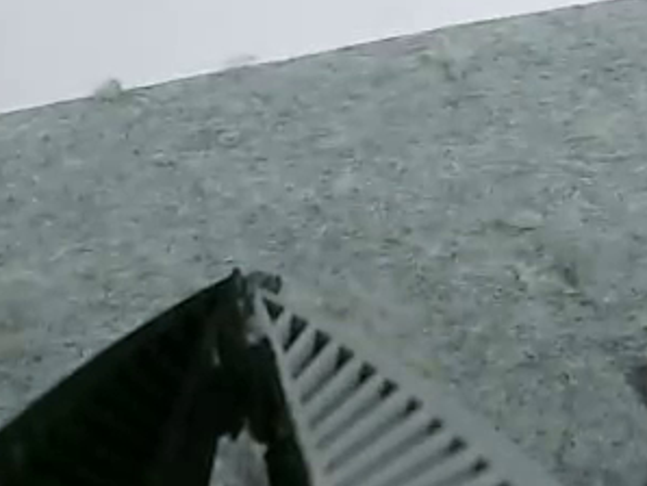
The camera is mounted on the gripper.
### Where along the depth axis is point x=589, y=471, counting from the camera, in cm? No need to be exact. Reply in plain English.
Roughly 26 cm.

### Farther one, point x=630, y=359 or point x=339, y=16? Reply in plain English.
Point x=339, y=16 sits farther back.

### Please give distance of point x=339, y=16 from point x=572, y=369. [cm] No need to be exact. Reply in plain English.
They're about 23 cm apart.

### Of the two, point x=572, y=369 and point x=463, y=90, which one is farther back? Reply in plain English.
Point x=463, y=90 is more distant.

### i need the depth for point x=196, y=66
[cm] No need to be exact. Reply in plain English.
Depth: 45 cm.

